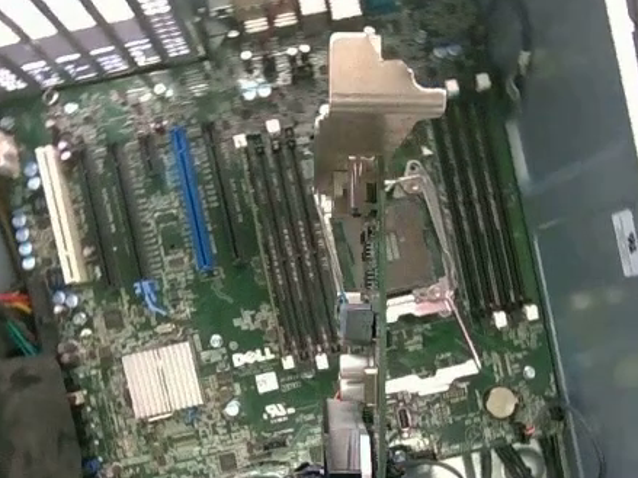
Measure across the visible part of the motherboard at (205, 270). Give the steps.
Physical size ≈ 31.3 cm
Opposite edges: (35, 310), (520, 199)
Size in pixels = √((520 − 35)² + (310 − 199)²) = 498 px
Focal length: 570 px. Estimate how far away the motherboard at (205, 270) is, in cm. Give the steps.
Depth = focal length × physical size ÷ size in pixels = 570 × 31.3 ÷ 498 = 35.8 cm
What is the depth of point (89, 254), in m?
0.36
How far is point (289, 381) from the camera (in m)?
0.37
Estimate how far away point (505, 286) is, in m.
0.37
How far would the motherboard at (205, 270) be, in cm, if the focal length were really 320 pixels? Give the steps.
Depth = focal length × physical size ÷ size in pixels = 320 × 31.3 ÷ 498 = 20.1 cm
